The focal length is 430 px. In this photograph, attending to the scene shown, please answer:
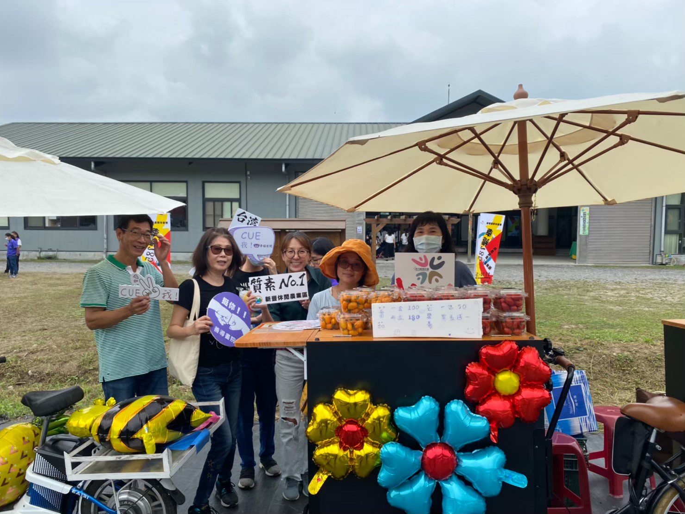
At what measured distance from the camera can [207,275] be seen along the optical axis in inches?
115

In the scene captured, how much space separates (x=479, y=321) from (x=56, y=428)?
2.52 m

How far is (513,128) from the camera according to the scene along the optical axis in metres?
3.14

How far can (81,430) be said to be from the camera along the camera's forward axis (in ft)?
7.34

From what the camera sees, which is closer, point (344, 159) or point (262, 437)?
point (344, 159)

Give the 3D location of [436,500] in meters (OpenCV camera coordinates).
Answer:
(0.47, 1.22, 2.17)

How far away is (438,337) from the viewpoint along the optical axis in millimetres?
2182

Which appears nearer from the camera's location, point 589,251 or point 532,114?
point 532,114

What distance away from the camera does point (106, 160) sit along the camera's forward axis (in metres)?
18.2

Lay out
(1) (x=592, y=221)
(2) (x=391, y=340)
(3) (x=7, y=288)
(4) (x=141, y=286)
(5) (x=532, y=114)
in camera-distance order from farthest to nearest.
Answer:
(1) (x=592, y=221) → (3) (x=7, y=288) → (4) (x=141, y=286) → (2) (x=391, y=340) → (5) (x=532, y=114)

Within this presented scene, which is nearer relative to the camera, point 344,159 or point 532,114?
point 532,114

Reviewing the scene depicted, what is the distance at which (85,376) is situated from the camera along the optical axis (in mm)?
5584

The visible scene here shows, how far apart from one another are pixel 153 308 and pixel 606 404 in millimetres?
4514

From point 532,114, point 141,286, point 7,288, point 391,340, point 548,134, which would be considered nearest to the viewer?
point 532,114

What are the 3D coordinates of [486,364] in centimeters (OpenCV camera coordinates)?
(69, 52, 208)

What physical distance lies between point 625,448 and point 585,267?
17.0 metres

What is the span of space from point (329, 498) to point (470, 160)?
268 centimetres

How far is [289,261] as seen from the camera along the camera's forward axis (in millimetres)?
3396

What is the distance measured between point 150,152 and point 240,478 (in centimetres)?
1834

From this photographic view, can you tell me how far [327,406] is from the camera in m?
2.17

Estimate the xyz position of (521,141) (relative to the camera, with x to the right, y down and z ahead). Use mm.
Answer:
(1146, -739, 2766)

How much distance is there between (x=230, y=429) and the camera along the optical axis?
2796mm

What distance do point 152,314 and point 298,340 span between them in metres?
1.20
